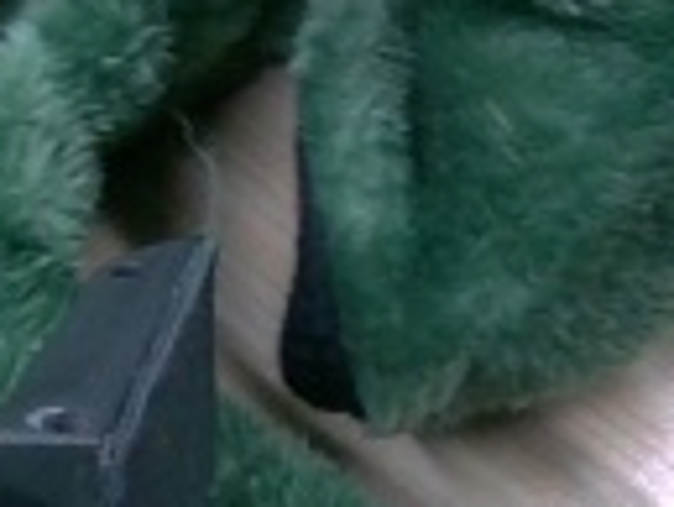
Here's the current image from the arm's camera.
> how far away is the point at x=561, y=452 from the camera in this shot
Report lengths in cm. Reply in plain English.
The camera sees the point at x=561, y=452 at a depth of 13.0 centimetres.
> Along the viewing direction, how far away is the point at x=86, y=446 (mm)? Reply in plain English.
The point at x=86, y=446 sits 69 millimetres from the camera.
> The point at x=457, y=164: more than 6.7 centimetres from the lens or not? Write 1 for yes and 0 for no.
1
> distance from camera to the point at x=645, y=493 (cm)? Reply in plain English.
The camera is separated from the point at x=645, y=493 by 12.6 centimetres.
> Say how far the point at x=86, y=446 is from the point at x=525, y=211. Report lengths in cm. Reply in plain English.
The distance of the point at x=86, y=446 from the point at x=525, y=211 is about 6.3 centimetres.
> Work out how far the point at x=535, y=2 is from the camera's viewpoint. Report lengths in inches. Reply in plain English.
The point at x=535, y=2 is at a depth of 4.8 inches.
